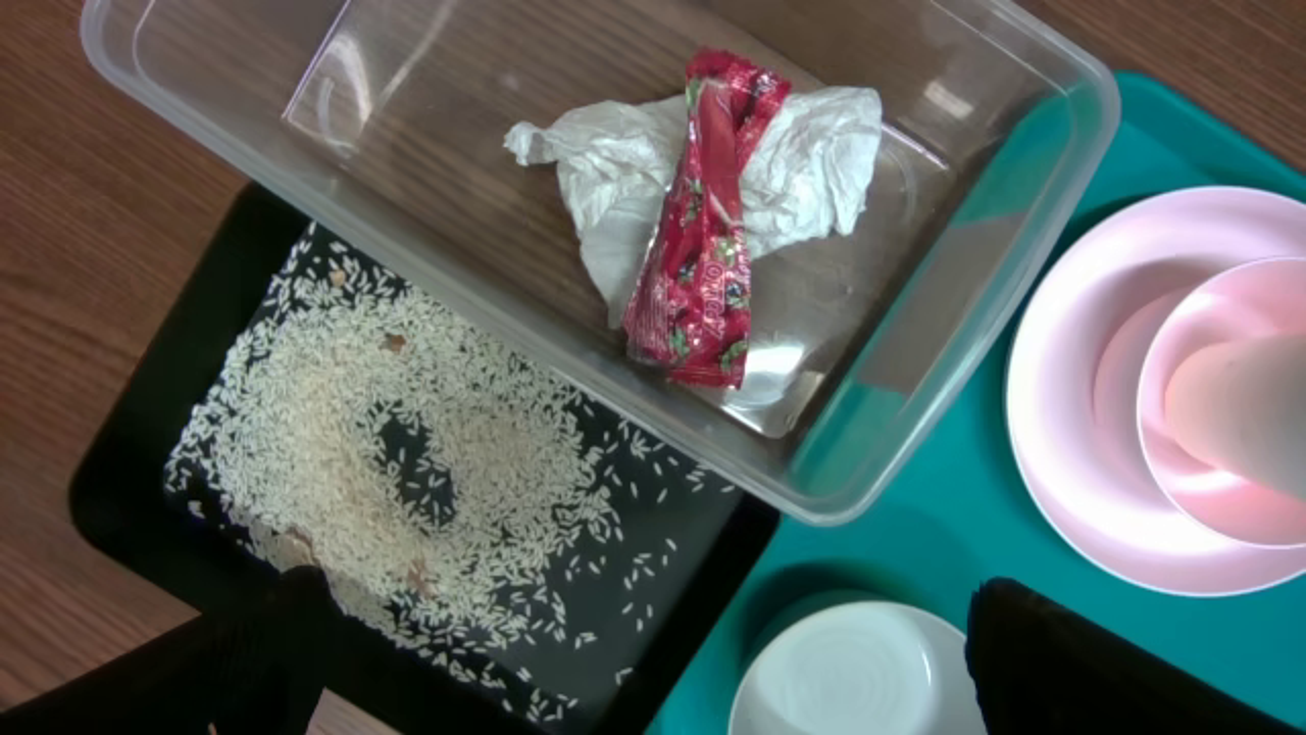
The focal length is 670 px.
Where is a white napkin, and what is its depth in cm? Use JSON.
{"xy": [615, 143], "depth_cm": 26.0}
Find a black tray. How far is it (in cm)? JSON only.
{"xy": [137, 529], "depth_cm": 31.3}
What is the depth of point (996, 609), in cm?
8.8
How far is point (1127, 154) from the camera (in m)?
0.317
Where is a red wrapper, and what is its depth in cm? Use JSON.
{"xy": [686, 319], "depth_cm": 27.0}
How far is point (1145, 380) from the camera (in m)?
0.307
